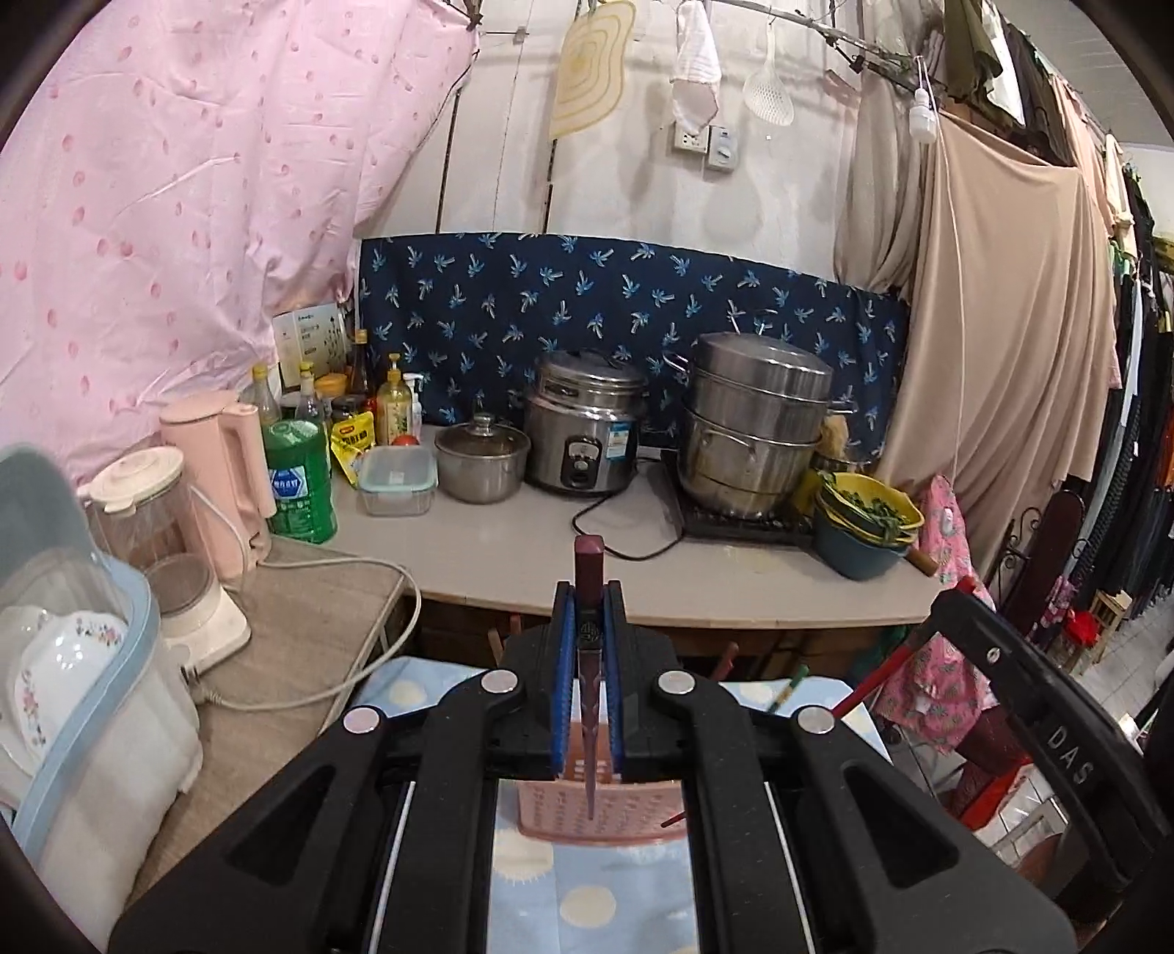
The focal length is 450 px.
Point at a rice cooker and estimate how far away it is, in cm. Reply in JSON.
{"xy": [585, 409], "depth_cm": 82.9}
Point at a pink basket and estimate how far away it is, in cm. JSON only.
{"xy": [552, 809], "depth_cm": 30.4}
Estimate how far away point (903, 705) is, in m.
0.785
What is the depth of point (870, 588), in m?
0.730
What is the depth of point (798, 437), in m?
0.745
